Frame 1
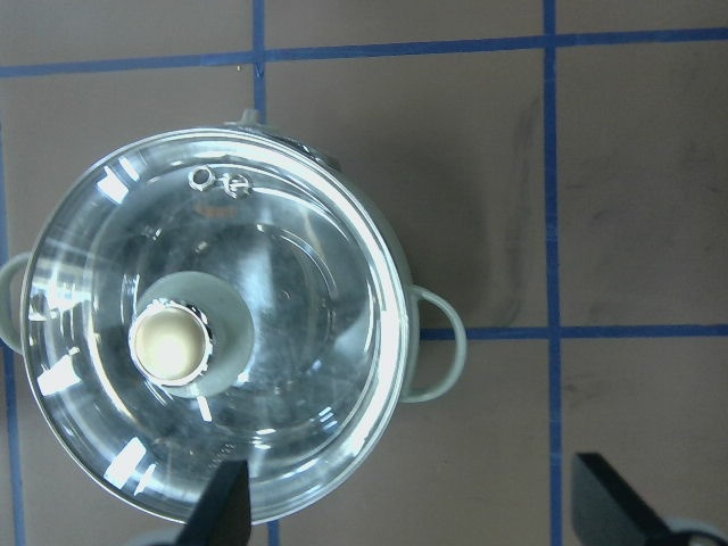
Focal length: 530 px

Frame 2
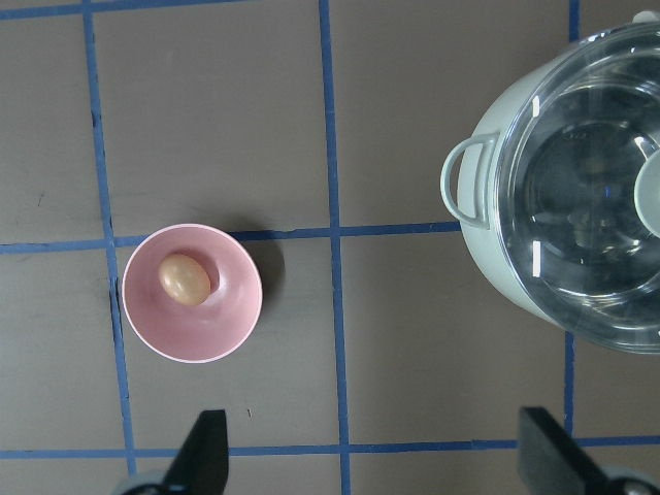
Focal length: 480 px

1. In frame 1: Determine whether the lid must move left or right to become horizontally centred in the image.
right
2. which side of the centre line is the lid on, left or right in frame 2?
right
